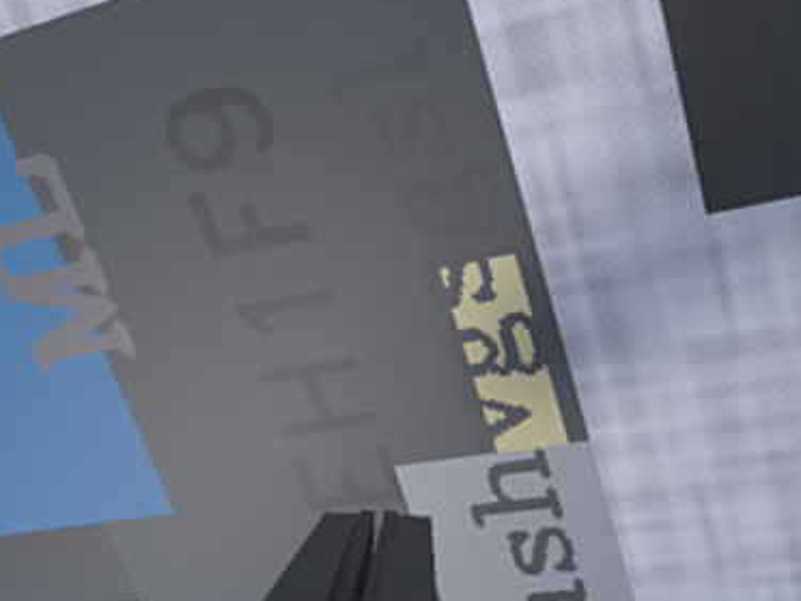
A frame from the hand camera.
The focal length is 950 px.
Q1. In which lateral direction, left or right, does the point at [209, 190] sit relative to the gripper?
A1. left

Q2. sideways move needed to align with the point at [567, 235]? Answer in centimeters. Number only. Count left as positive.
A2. -2.4

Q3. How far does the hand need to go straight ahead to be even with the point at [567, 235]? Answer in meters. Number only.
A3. 0.008

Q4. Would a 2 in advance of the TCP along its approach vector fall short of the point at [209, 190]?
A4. no

